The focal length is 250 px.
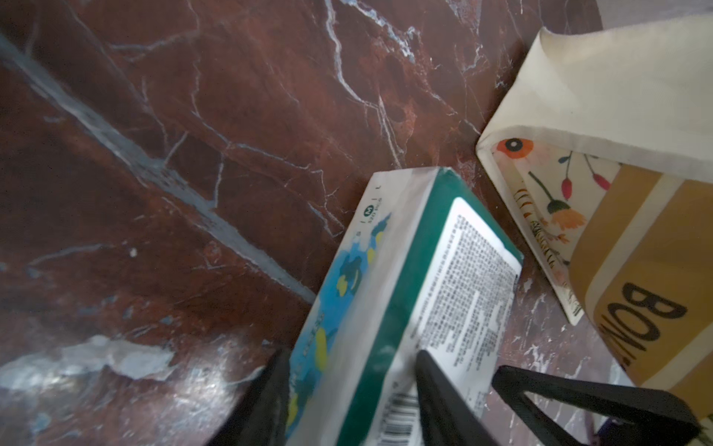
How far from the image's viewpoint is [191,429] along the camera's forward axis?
0.336ft

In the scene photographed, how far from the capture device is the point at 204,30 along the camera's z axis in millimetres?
95

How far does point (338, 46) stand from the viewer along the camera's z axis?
127 millimetres

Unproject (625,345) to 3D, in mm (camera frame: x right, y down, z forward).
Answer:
(199, 85, 183)

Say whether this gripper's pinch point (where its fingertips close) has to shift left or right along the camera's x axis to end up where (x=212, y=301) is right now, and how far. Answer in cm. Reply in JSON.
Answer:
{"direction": "left", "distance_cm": 5.9}

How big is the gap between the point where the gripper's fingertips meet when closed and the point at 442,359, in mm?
35

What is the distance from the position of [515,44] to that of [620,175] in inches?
5.60

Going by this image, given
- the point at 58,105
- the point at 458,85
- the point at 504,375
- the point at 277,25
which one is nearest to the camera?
the point at 58,105

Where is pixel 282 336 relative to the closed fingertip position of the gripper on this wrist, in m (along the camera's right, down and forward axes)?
(-0.035, 0.001, 0.026)

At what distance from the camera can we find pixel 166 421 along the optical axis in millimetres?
97

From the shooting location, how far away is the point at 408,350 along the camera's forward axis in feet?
0.290

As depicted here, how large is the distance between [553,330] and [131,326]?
0.443 m

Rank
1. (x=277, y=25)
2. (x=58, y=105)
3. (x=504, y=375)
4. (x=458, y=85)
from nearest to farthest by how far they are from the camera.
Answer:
(x=58, y=105) < (x=277, y=25) < (x=504, y=375) < (x=458, y=85)

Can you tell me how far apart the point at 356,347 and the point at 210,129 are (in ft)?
0.311

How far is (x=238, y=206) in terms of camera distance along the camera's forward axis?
0.106 metres

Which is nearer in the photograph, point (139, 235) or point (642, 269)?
point (139, 235)

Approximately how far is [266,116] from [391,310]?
9.2 cm

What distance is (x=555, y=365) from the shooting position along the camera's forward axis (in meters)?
0.356

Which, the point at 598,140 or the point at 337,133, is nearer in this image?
the point at 337,133

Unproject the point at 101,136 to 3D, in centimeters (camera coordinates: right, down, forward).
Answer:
(-8.3, -2.6, 8.1)

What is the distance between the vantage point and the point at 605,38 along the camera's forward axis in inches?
7.55

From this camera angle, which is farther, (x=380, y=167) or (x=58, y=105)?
(x=380, y=167)

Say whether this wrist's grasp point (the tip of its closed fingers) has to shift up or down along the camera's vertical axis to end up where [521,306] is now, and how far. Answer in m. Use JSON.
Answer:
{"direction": "down", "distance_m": 0.037}

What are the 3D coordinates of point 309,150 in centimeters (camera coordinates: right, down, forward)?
(-2.2, -3.3, 12.2)

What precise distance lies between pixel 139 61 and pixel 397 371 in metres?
0.133

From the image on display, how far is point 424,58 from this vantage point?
0.531 ft

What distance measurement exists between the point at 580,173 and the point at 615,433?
141mm
